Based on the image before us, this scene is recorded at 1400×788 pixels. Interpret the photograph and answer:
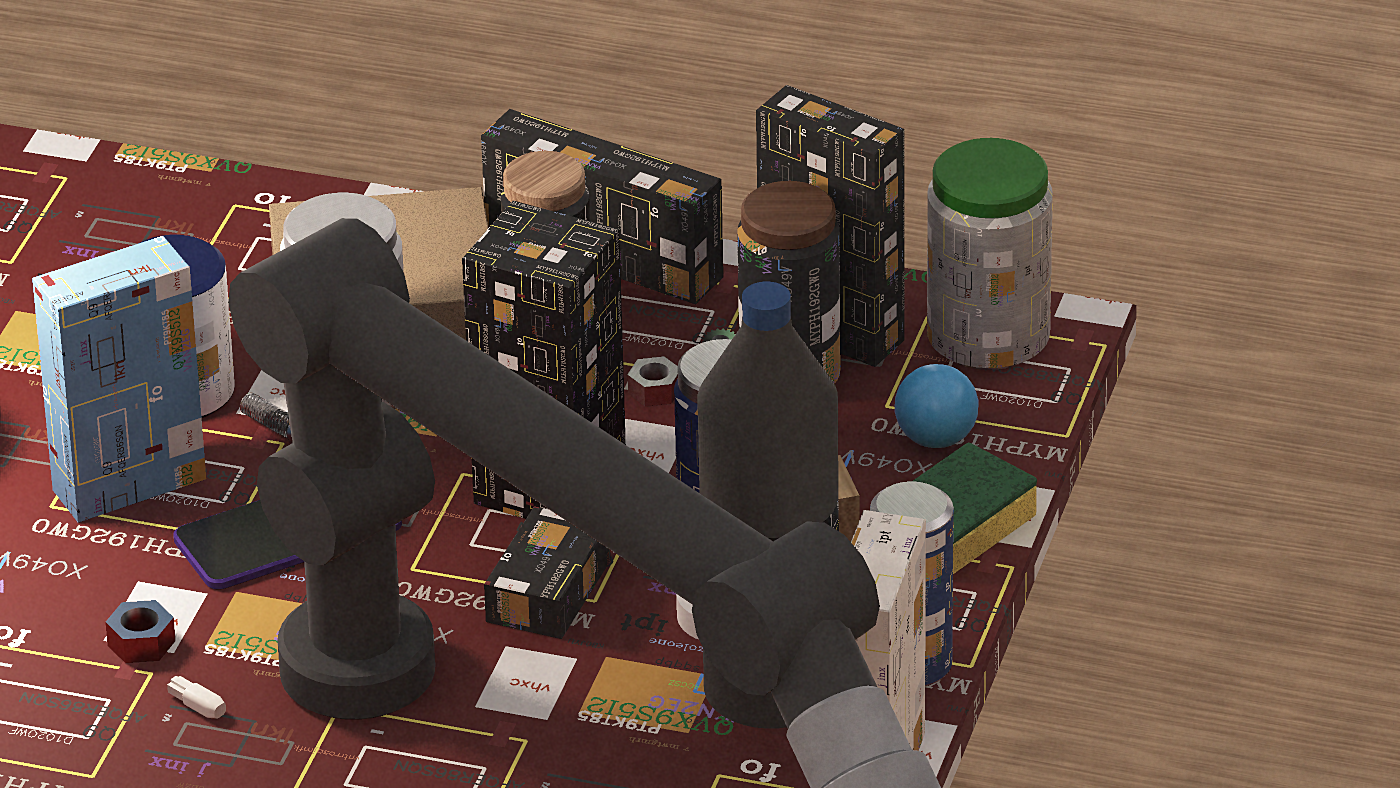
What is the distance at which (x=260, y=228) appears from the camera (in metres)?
4.69

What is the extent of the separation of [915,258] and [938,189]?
1.69 m

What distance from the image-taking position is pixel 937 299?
4.53 m

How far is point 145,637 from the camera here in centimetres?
429.4

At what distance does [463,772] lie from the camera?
13.817 feet

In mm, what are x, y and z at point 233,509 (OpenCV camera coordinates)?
(-312, 77, 4421)

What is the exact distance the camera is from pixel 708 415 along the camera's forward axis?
162.16 inches

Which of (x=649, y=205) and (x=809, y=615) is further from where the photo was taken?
(x=649, y=205)

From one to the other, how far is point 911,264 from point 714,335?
1.62 metres

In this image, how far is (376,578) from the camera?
4.22 meters

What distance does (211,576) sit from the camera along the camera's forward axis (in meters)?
4.36

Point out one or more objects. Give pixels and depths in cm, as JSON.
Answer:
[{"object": "box", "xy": [860, 198], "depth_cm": 447.1}]

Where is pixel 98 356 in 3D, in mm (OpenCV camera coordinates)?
(-396, -25, 4356)

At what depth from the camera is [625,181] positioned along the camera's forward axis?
4.58m

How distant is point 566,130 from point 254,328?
0.57 meters

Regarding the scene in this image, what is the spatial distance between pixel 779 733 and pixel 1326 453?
5.801ft

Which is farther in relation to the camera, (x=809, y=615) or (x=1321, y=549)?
(x=1321, y=549)

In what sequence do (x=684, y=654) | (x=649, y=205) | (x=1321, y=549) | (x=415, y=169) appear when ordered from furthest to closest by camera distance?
(x=415, y=169) > (x=1321, y=549) > (x=649, y=205) > (x=684, y=654)
